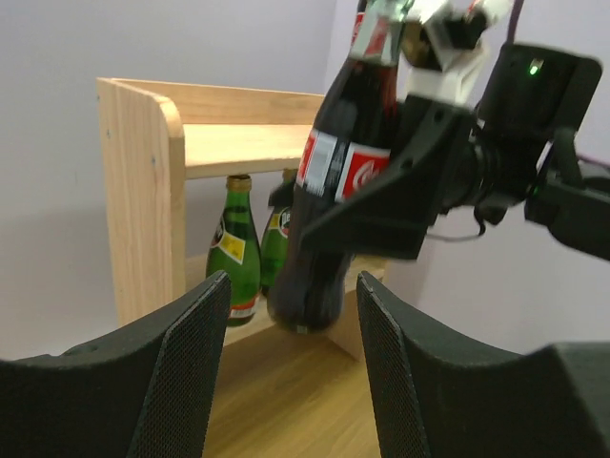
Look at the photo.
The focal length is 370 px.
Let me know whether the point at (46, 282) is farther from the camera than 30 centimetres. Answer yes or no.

yes

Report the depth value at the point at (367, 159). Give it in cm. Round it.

~24 centimetres

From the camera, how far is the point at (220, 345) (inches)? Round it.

~5 inches

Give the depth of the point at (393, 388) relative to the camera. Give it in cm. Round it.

~9 centimetres

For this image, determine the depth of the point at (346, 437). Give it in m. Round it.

~0.59 metres

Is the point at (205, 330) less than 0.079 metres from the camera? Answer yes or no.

no

